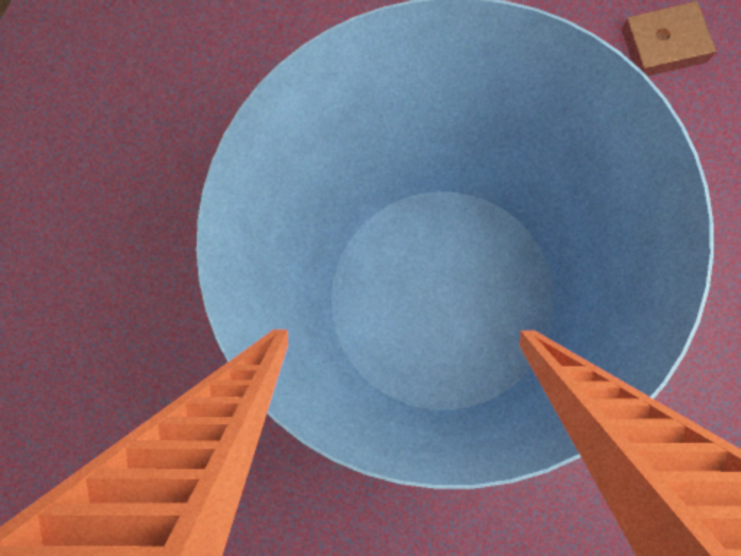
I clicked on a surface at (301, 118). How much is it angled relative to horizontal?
83°

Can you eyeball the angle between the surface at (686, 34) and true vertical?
90°

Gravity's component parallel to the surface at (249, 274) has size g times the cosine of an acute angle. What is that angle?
8°

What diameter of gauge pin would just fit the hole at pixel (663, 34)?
0.012 meters

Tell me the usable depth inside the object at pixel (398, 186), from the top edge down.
0.212 meters

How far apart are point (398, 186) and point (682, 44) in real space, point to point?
0.280 meters

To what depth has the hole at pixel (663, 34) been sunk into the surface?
0.006 meters

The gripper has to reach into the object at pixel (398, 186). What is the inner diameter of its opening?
0.250 meters

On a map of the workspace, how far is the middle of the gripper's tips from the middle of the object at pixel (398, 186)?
0.071 meters

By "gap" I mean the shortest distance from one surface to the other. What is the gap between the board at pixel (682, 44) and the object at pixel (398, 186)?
0.168 meters

